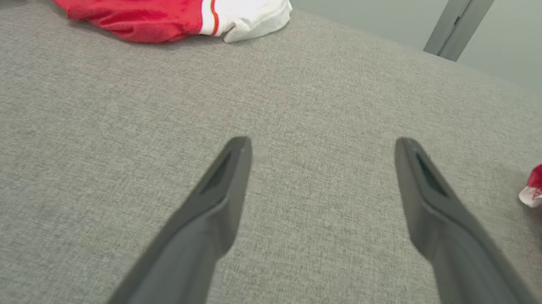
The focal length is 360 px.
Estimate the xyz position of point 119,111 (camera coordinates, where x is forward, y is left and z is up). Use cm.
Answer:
(22.4, 9.0, 2.5)

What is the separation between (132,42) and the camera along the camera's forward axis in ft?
0.910

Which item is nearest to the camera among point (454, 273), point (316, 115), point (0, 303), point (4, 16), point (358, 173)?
point (454, 273)

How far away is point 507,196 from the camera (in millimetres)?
232

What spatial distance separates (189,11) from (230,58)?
2.26 inches

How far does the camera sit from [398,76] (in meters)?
0.322

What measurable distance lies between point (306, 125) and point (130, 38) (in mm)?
145

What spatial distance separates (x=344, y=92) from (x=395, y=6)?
45.9 centimetres

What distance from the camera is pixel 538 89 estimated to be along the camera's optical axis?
681mm

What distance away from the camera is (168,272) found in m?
0.070

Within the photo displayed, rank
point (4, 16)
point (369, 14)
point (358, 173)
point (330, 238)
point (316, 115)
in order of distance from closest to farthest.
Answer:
1. point (330, 238)
2. point (358, 173)
3. point (316, 115)
4. point (4, 16)
5. point (369, 14)

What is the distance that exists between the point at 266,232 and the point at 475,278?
0.429 ft

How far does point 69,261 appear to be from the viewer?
16.3 centimetres

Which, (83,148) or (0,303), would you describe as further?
(83,148)

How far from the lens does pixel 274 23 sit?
0.326 metres

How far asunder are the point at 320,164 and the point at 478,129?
158 millimetres

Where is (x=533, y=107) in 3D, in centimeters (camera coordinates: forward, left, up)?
(34.4, -27.7, 4.7)

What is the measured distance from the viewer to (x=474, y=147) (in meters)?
0.264

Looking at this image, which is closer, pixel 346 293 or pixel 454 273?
pixel 454 273

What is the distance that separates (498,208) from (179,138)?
0.209 m

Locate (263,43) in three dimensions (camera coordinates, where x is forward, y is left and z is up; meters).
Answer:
(0.315, 0.006, 0.096)

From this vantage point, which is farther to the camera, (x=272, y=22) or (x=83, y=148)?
(x=272, y=22)

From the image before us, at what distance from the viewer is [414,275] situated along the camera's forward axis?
182 mm
